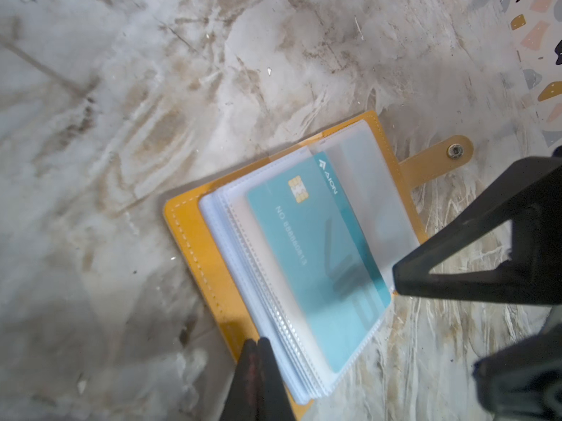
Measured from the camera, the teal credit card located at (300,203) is 114 millimetres away.
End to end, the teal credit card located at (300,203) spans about 86 millimetres.
